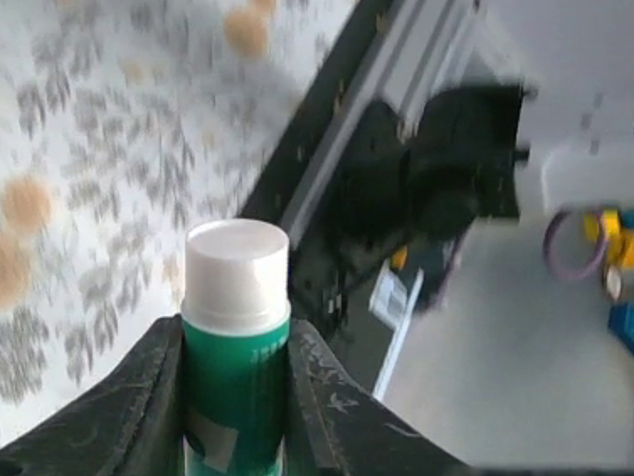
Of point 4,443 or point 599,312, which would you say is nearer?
point 4,443

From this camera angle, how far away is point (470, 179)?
0.45 meters

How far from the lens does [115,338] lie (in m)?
0.41

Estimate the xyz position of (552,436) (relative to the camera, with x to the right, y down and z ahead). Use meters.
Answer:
(0.209, 0.178, 0.671)

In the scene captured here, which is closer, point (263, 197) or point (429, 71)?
point (263, 197)

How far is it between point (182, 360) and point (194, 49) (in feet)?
1.32

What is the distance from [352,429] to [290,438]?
43 millimetres

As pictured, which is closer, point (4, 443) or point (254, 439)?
point (254, 439)

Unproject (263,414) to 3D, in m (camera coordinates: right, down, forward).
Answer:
(-0.010, 0.032, 0.131)

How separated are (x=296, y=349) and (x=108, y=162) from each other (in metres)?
0.34

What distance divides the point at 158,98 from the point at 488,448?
1.264 ft

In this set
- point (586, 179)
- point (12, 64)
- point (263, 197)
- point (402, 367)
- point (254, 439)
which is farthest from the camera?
point (402, 367)

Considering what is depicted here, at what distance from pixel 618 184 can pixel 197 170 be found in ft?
0.83

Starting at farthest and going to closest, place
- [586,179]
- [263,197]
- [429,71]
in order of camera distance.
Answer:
[429,71]
[263,197]
[586,179]

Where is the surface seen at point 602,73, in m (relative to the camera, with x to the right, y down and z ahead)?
(0.293, -0.171, 0.780)

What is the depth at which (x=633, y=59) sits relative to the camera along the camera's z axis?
0.75 metres

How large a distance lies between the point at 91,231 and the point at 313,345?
12.46 inches

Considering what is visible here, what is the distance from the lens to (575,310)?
0.75m

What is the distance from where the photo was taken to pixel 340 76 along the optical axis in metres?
0.60

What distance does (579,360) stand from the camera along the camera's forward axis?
0.73 metres

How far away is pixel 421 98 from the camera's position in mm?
651

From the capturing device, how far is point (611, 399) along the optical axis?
754 millimetres

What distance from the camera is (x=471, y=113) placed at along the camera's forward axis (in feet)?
1.50
